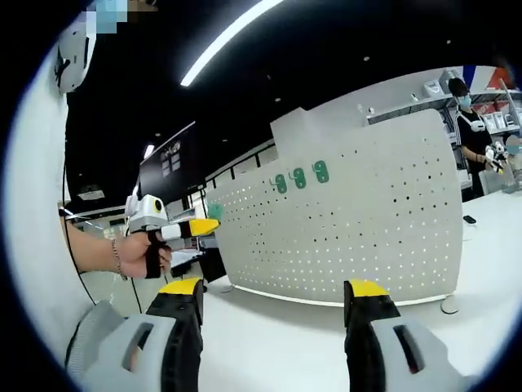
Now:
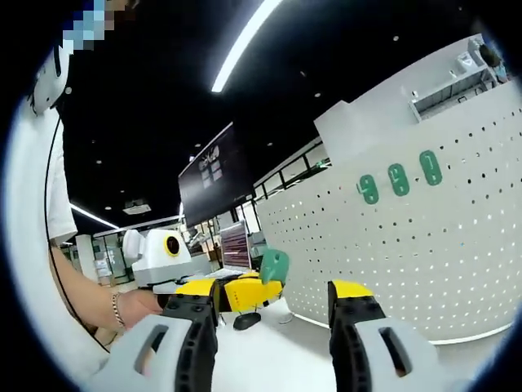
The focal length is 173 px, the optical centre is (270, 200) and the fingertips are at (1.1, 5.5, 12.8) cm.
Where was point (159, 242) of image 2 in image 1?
[151, 202]
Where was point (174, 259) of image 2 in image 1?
[158, 214]
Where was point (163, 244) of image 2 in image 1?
[153, 204]
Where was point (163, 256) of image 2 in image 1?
[153, 211]
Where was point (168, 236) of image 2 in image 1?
[155, 199]
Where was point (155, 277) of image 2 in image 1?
[148, 221]
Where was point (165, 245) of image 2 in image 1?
[154, 204]
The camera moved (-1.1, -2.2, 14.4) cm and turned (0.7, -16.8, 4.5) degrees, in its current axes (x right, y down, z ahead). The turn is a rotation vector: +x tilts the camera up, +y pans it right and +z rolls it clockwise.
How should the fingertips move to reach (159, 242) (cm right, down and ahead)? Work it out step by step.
In image 1: (151, 202)
Lens distortion: too large to triangulate
Depth by eye ≈ 15.2 cm
Right of the camera ≈ -11.8 cm
Down from the camera ≈ 4.5 cm
From the fingertips = (right, down, depth) − fingertips = (-11.8, 4.5, 15.2) − (1.1, 5.5, 12.8) = (-12.9, -1.0, 2.4) cm
Would the fingertips close on that exact spot? no
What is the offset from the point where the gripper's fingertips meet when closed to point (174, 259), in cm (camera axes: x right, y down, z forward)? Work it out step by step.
In image 1: (158, 214)
Lens distortion: too large to triangulate
Depth by eye ≈ 16.4 cm
Right of the camera ≈ -10.7 cm
Down from the camera ≈ 6.5 cm
From the fingertips = (right, down, depth) − fingertips = (-10.7, 6.5, 16.4) − (1.1, 5.5, 12.8) = (-11.8, 1.0, 3.6) cm
Would the fingertips close on that exact spot? no
